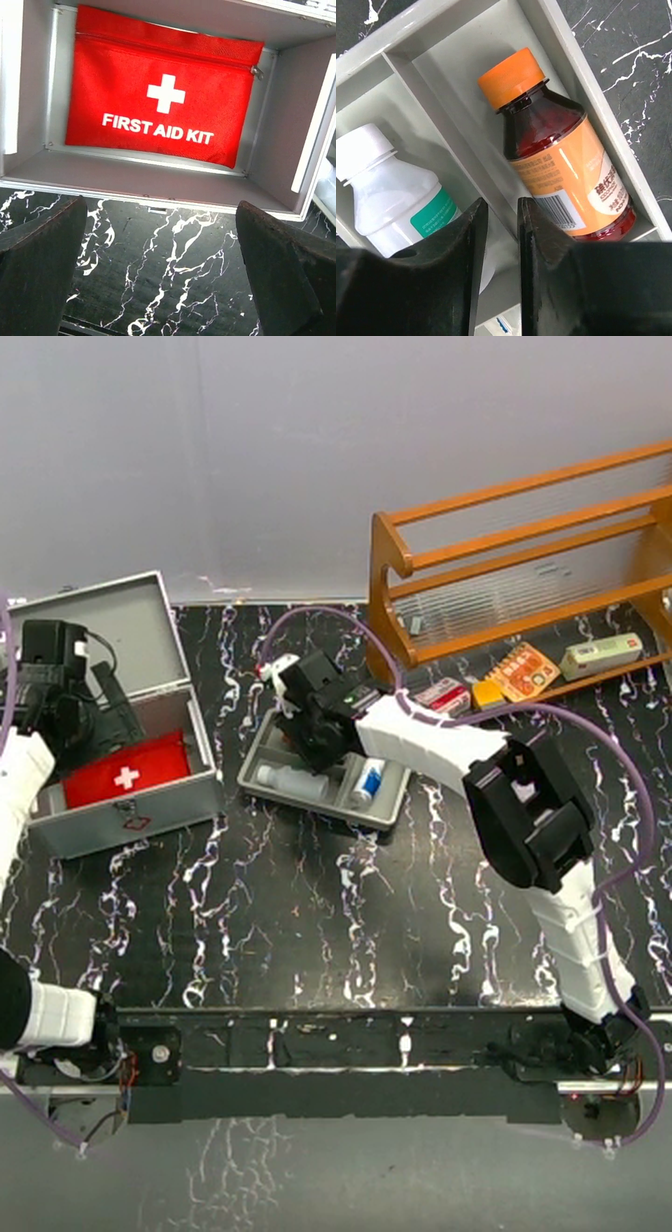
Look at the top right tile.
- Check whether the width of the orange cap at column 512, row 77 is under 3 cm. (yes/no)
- yes
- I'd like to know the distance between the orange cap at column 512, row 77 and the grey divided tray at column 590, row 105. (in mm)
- approx. 42 mm
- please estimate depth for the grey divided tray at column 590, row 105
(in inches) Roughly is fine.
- approx. 5 in
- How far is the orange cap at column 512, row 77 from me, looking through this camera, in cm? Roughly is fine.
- approx. 11 cm
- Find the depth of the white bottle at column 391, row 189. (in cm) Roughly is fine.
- approx. 12 cm
